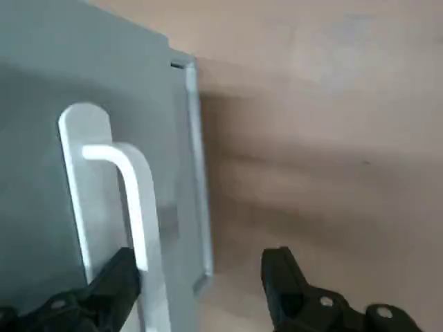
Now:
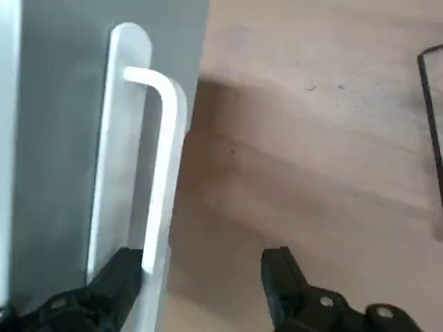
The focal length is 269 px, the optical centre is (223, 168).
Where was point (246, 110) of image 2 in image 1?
[378, 112]
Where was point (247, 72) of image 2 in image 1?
[372, 68]
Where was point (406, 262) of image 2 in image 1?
out of view
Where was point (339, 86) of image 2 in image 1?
out of view
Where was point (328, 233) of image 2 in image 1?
out of view
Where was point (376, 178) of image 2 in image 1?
out of view
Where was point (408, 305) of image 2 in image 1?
out of view
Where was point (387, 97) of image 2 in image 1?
out of view
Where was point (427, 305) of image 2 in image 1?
out of view
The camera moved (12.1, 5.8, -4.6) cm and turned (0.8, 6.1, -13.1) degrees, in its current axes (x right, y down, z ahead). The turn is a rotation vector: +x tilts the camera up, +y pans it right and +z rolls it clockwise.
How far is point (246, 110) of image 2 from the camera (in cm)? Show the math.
In image 1: (378, 112)
Lens distortion: small
Corrected for the turn = (378, 112) rotated by (-0.8, -6.1, 13.1) degrees = (349, 150)
Disparity in x = 349 - 246 = 103 px
Pixels from centre = 349 - 223 = 126 px
Depth = (focal length * move right - pixels from centre * move ahead) / disparity = (269 * 12.1 - 126 * (-4.6)) / 103 = (3254.9 - (-579.6)) / 103 = 3834.5 / 103 = 37.2 cm
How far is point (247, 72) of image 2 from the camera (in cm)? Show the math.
In image 1: (372, 68)
Lens distortion: small
Corrected for the turn = (372, 68) rotated by (-0.8, -6.1, 13.1) degrees = (353, 109)
Disparity in x = 353 - 247 = 106 px
Pixels from centre = 353 - 223 = 130 px
Depth = (focal length * move right - pixels from centre * move ahead) / disparity = (269 * 12.1 - 130 * (-4.6)) / 106 = (3254.9 - (-598)) / 106 = 3852.9 / 106 = 36.3 cm
